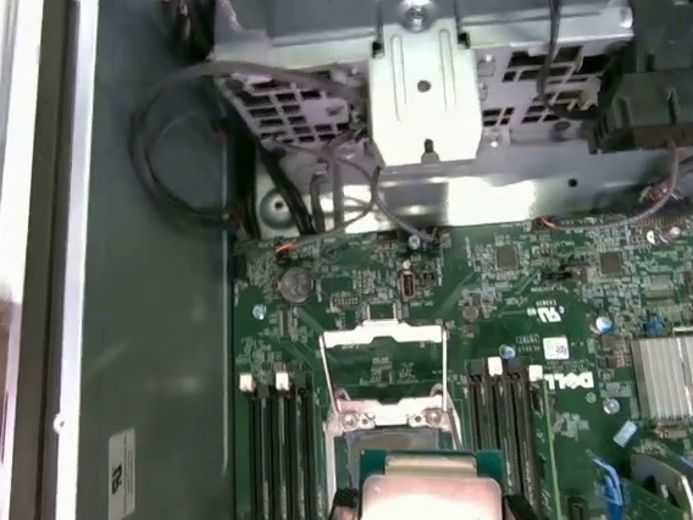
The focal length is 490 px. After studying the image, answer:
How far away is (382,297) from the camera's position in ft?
0.912

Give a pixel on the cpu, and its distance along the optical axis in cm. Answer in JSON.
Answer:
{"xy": [427, 510], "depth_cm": 14.9}

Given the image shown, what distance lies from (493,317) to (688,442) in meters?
0.124

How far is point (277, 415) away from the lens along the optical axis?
0.895 feet

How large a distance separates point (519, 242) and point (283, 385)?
0.158 m

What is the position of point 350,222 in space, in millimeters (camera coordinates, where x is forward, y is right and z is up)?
(280, 3, 21)

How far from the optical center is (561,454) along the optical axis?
259 mm

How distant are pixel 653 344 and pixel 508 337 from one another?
0.256ft

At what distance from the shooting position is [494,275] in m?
0.275

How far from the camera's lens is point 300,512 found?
0.874 feet

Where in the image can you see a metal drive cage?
(422, 83)

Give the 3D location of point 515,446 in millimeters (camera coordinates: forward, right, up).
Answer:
(261, 93, -103)

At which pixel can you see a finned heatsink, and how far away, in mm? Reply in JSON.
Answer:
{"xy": [687, 376], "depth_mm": 254}

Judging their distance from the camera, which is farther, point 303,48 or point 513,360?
point 513,360

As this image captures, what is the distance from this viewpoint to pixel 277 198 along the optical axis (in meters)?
0.288

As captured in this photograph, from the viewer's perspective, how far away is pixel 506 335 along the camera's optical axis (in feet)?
0.885

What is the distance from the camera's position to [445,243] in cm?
27.9

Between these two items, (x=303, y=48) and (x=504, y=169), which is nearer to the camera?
(x=303, y=48)

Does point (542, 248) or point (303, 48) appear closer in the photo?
point (303, 48)

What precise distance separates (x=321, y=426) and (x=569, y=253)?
0.172m
